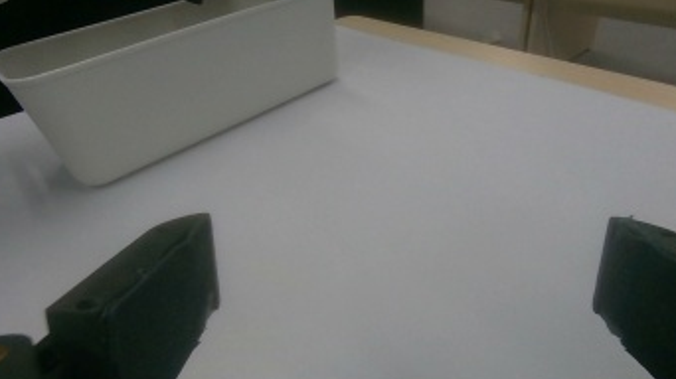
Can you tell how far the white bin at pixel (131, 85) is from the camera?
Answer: Somewhere near 32 cm.
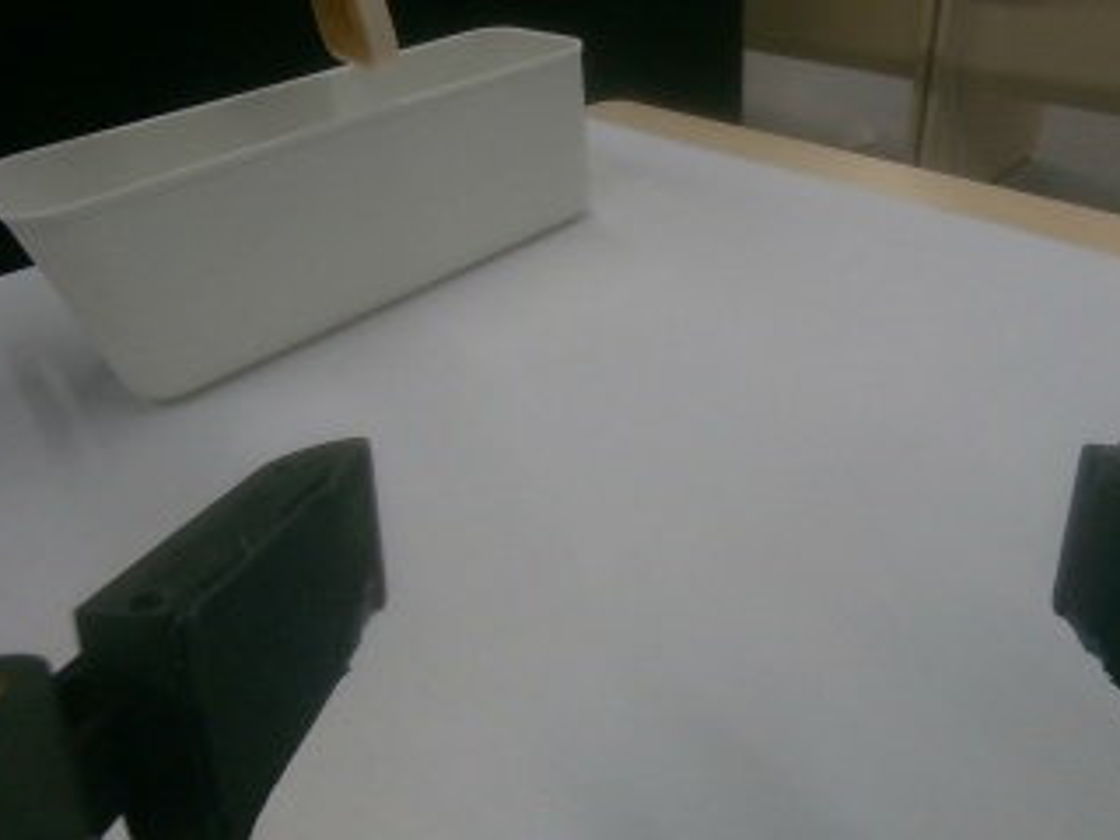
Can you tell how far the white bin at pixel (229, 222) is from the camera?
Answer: Somewhere near 32 cm.
